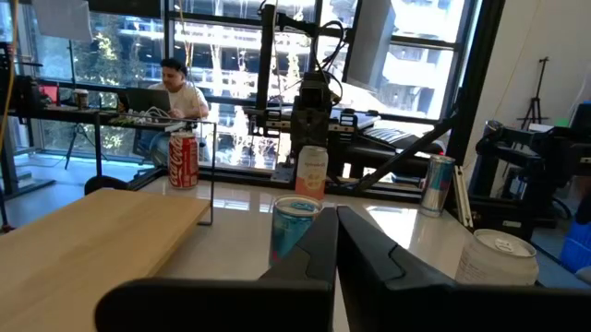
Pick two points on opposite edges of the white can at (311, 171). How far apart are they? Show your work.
Real span ~ 6.3 cm
Edges: (297, 170), (326, 174)
Span in the image = sqrt((326 - 297)**2 + (174 - 170)**2) = 29 px
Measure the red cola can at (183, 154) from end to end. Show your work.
Real span ~ 12.5 cm
Edges: (183, 132), (183, 188)
Span in the image = 188 - 132 = 56 px
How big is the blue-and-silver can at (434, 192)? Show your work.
Real span ~ 14.0 cm
Edges: (429, 216), (444, 156)
Span in the image = sqrt((444 - 429)**2 + (216 - 156)**2) = 62 px
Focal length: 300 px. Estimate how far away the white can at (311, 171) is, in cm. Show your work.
Distance from the camera = focal length * real span / span in the image = 300 * 6.3 / 29 = 65.2 cm
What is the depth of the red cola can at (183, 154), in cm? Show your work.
Distance from the camera = focal length * real span / span in the image = 300 * 12.5 / 56 = 67.0 cm
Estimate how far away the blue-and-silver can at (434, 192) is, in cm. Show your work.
Distance from the camera = focal length * real span / span in the image = 300 * 14.0 / 62 = 67.7 cm
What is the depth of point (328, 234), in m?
0.082
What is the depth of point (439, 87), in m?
3.127
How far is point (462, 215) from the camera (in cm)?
67.1
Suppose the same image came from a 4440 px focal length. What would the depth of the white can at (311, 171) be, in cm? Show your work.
Distance from the camera = focal length * real span / span in the image = 4440 * 6.3 / 29 = 964.6 cm
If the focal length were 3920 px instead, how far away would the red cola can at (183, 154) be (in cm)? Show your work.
Distance from the camera = focal length * real span / span in the image = 3920 * 12.5 / 56 = 875.0 cm
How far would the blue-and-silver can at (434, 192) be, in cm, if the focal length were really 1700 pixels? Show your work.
Distance from the camera = focal length * real span / span in the image = 1700 * 14.0 / 62 = 383.9 cm
